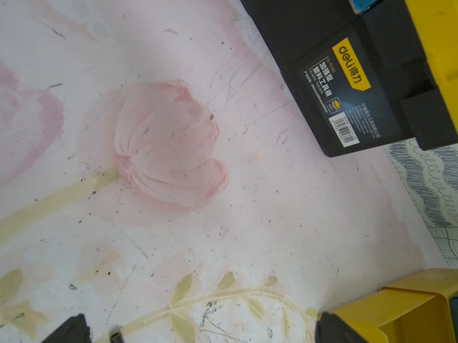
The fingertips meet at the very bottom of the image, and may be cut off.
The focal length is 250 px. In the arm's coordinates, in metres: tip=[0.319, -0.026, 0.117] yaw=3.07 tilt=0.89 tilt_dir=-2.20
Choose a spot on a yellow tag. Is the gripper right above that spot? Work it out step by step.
Yellow tag: at (344, 53)
Going straight down, the gripper lands at: (128, 298)
Error right in the image ~ 0.181 m
Error up in the image ~ 0.217 m
Image right, in the arm's axes = (cos(yaw), sin(yaw)) = (cos(3.07), sin(3.07)) = (-0.997, 0.072)
Image up, in the arm's axes = (-sin(yaw), cos(yaw)) = (-0.072, -0.997)
Move = error right * image right + error up * image up = 0.181 * (-0.997, 0.072) + 0.217 * (-0.072, -0.997) = (-0.196, -0.203) m
New position = tip + move = (0.319, -0.026) + (-0.196, -0.203) = (0.123, -0.229) m
Length of the move = sqrt((-0.196)**2 + (-0.203)**2) = 0.282 m
Lined up (within 0.02 m)? 0.282 >= 0.02, so no
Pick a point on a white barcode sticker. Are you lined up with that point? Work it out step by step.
White barcode sticker: at (339, 121)
Going straight down, the gripper lands at: (128, 298)
Error right in the image ~ 0.227 m
Error up in the image ~ 0.176 m
Image right, in the arm's axes = (cos(yaw), sin(yaw)) = (cos(3.07), sin(3.07)) = (-0.997, 0.072)
Image up, in the arm's axes = (-sin(yaw), cos(yaw)) = (-0.072, -0.997)
Move = error right * image right + error up * image up = 0.227 * (-0.997, 0.072) + 0.176 * (-0.072, -0.997) = (-0.239, -0.159) m
New position = tip + move = (0.319, -0.026) + (-0.239, -0.159) = (0.080, -0.185) m
Length of the move = sqrt((-0.239)**2 + (-0.159)**2) = 0.287 m
Lined up (within 0.02 m)? 0.287 >= 0.02, so no
